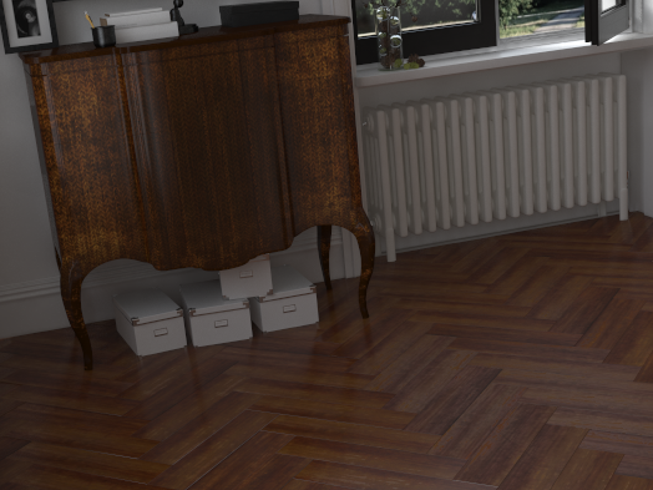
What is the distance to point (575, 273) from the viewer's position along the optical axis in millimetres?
4893

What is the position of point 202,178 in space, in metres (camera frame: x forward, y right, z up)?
(4.14, -0.47, 0.25)

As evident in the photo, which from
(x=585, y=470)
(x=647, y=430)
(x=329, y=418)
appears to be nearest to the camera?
(x=585, y=470)

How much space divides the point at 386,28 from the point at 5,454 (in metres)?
2.59

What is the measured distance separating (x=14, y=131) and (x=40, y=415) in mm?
1334

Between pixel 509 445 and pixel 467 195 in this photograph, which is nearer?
pixel 509 445

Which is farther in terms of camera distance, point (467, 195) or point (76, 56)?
point (467, 195)

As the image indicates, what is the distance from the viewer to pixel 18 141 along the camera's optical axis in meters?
4.57

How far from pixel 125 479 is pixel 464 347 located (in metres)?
1.44

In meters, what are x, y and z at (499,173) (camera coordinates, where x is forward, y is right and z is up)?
(5.43, 0.83, 0.34)

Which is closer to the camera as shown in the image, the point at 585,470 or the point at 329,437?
the point at 585,470

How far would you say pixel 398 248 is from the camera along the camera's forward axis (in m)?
5.61

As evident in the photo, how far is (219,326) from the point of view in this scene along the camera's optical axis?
4393mm

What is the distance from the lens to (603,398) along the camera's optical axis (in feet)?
11.7

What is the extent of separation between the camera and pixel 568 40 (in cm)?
556

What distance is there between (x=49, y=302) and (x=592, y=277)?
2350 mm

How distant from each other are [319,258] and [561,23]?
472 cm

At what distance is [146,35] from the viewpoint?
4203 millimetres

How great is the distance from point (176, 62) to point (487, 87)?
6.83 feet

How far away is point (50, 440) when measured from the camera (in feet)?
11.8

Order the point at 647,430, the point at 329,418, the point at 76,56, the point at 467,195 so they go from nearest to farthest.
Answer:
the point at 647,430, the point at 329,418, the point at 76,56, the point at 467,195

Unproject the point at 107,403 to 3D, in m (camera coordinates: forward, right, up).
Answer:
(3.89, -0.78, -0.57)

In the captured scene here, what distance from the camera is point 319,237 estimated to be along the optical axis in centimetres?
493
